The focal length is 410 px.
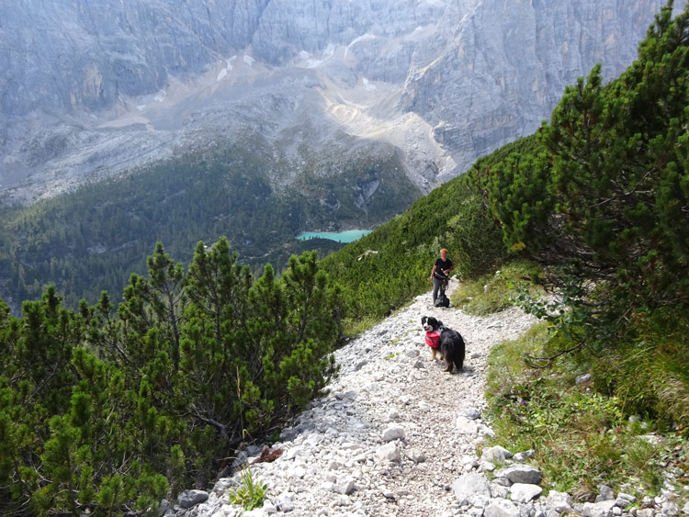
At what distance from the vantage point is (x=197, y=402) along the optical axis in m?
6.48

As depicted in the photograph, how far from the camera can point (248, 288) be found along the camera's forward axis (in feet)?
26.0

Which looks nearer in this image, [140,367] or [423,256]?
[140,367]

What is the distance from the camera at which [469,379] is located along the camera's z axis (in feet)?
23.2

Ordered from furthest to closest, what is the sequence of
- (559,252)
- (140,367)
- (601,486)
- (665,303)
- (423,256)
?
(423,256) > (140,367) > (559,252) > (665,303) > (601,486)

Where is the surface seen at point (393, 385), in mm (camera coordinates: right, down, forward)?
(845, 2180, 7055)

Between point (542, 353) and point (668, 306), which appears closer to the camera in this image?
point (668, 306)

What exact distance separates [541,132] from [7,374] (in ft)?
27.7

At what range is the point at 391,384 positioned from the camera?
23.3ft

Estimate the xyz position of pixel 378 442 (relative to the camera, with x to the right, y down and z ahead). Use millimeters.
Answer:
(433, 2373, 5297)

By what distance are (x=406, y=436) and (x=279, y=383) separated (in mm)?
2331

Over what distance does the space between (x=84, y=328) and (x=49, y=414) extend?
206 cm

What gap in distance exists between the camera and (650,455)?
350 cm

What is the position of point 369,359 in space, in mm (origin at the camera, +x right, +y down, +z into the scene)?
(596, 2383, 9672)

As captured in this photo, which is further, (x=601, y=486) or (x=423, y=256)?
(x=423, y=256)

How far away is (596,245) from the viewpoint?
4.65 metres

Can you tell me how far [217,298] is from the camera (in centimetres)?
775

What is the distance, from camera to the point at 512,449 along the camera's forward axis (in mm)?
4559

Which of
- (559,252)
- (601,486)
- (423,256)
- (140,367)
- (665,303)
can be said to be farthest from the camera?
(423,256)

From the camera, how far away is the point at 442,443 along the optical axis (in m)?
5.16

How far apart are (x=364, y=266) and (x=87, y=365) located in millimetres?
17728

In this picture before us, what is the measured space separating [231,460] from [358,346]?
5707mm

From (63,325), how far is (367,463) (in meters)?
5.27
